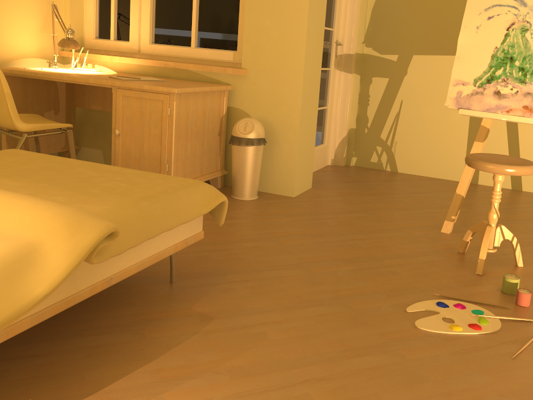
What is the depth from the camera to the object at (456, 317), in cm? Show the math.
Edges: (406, 310), (494, 315)
Physical size across the line of sight ≈ 35.5 cm
Size in pixels = sqrt((494 - 406)^2 + (315 - 310)^2) = 88 px
Focal length ≈ 570 px
Depth = focal length * physical size / size in pixels = 570 * 35.5 / 88 = 229.9 cm
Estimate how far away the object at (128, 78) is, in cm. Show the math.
Edges: (114, 77), (140, 78)
Physical size across the line of sight ≈ 17.1 cm
Size in pixels = sqrt((140 - 114)^2 + (78 - 77)^2) = 26 px
Depth = focal length * physical size / size in pixels = 570 * 17.1 / 26 = 374.9 cm
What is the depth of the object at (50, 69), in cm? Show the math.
Edges: (24, 68), (71, 70)
Physical size across the line of sight ≈ 31.8 cm
Size in pixels = sqrt((71 - 24)^2 + (70 - 68)^2) = 47 px
Depth = focal length * physical size / size in pixels = 570 * 31.8 / 47 = 385.7 cm
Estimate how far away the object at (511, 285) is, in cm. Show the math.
Edges: (511, 274), (511, 294)
Physical size across the line of sight ≈ 9.5 cm
Size in pixels = 294 - 274 = 20 px
Depth = focal length * physical size / size in pixels = 570 * 9.5 / 20 = 270.8 cm
